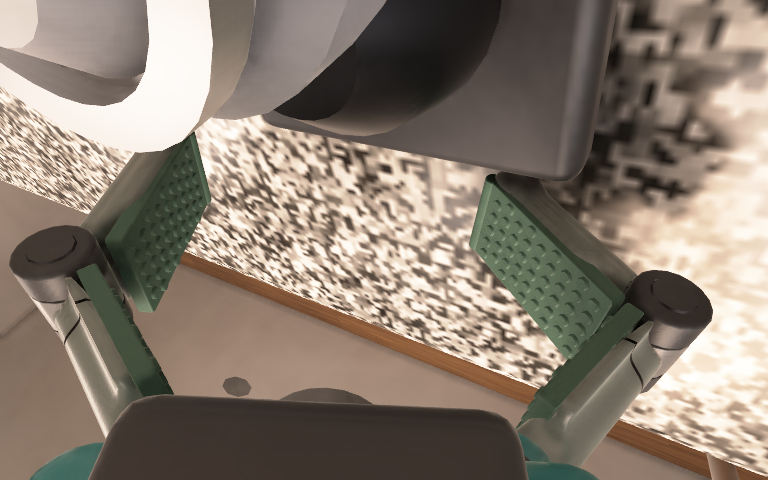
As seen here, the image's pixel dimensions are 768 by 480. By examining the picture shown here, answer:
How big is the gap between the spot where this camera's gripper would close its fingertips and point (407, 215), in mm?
30

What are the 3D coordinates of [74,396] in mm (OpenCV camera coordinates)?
(-1799, 910, 2761)

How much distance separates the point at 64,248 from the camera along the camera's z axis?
0.300 ft

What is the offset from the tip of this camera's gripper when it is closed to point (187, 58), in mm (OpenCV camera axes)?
(-10, 3, -97)

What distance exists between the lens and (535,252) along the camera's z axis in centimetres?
10.9

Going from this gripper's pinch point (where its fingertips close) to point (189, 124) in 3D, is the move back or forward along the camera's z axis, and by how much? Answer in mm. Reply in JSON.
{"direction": "back", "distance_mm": 90}

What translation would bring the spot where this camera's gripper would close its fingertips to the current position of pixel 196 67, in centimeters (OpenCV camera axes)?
(-1.0, 0.4, -9.7)

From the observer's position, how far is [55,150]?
281 mm

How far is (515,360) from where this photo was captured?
19.3 cm

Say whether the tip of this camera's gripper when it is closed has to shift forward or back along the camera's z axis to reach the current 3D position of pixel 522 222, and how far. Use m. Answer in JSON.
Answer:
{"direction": "back", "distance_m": 0.025}

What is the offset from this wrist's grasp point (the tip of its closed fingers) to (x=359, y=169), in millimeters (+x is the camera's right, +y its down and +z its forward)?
(-3, -5, 20)

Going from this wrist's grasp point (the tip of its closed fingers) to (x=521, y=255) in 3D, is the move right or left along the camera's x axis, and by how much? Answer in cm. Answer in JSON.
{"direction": "right", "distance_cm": 3.8}

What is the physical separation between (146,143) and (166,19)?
0.020 metres

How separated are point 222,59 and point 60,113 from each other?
33 mm

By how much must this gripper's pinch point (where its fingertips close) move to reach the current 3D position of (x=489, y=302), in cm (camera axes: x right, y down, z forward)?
(4.4, 4.0, 3.8)

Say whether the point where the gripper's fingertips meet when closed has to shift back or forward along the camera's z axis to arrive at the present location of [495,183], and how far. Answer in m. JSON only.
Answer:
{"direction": "back", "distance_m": 0.018}

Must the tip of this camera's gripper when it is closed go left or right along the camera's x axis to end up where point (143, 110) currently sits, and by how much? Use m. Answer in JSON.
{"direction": "left", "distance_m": 0.019}

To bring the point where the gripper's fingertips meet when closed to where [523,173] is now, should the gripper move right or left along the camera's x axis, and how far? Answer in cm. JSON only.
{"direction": "right", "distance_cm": 3.6}

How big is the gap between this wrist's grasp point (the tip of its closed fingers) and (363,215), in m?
0.039
